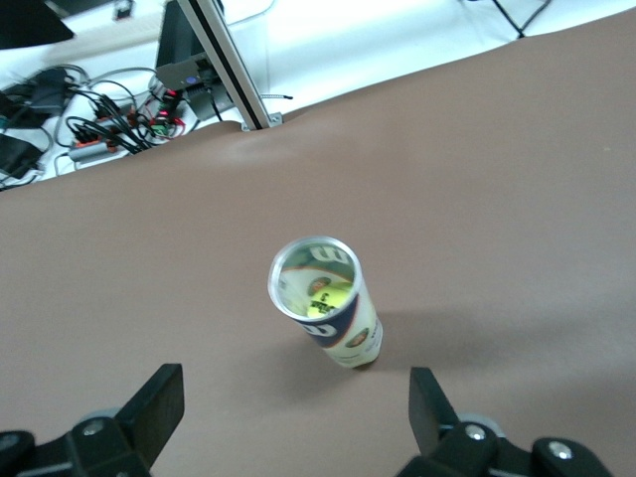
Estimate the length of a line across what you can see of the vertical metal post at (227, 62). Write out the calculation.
Real span ≈ 4.4 cm
Endpoints: (215, 69), (240, 55)
Apparent span = √((240 − 215)² + (69 − 55)²) = 29 px
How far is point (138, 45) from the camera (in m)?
1.007
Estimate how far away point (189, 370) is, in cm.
52.7
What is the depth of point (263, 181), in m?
0.654
